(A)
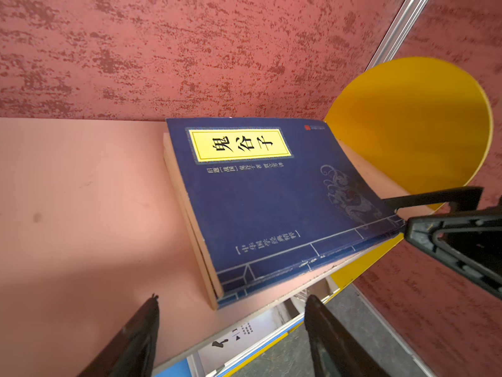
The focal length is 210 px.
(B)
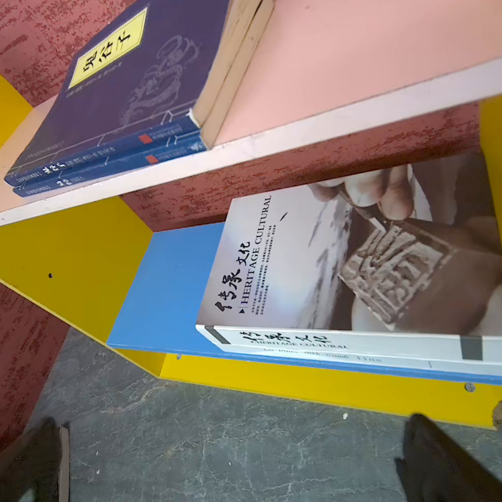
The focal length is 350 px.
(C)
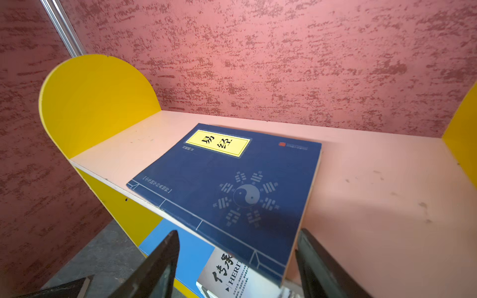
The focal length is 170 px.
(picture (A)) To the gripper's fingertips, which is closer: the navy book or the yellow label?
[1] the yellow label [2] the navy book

2

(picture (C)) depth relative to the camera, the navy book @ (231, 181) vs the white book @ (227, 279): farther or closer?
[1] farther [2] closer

2

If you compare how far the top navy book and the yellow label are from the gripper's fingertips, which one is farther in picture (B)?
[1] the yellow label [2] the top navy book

1

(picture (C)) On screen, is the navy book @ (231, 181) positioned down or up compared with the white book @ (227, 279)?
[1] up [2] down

1

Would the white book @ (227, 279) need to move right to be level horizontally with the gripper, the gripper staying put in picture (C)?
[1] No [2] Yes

2

